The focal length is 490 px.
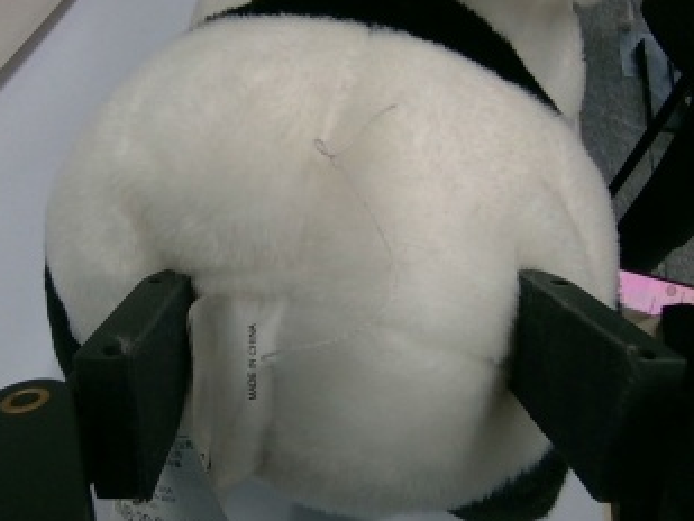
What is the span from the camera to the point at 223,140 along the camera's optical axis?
0.351 ft

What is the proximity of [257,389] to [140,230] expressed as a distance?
0.129ft

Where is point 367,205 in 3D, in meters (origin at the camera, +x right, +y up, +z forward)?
(0.004, 0.012, 0.105)

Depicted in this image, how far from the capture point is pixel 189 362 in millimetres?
90

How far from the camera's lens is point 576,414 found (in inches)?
3.09

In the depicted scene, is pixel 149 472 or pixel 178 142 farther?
pixel 178 142

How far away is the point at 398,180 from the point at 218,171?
0.129 feet

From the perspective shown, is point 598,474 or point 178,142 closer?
point 598,474

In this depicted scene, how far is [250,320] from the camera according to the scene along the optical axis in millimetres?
103

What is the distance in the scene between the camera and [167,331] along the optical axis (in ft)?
0.257

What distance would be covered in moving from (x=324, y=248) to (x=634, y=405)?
0.061m

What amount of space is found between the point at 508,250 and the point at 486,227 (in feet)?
0.043

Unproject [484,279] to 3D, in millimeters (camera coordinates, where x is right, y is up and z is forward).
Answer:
(26, -4, 95)

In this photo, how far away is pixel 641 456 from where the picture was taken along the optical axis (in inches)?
2.82

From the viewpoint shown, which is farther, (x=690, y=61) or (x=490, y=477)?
(x=690, y=61)

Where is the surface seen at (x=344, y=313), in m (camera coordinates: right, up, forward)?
(-0.001, -0.011, 0.103)

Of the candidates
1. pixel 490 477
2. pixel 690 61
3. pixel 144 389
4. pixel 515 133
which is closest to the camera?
pixel 144 389

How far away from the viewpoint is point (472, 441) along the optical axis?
9.4cm

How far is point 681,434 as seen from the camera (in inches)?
2.70

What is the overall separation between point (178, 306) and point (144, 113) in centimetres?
5.6

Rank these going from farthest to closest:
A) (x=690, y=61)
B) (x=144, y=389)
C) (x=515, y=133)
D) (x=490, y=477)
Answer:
(x=690, y=61) → (x=515, y=133) → (x=490, y=477) → (x=144, y=389)

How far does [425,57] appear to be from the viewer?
0.385ft

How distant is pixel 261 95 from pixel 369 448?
8.2 cm
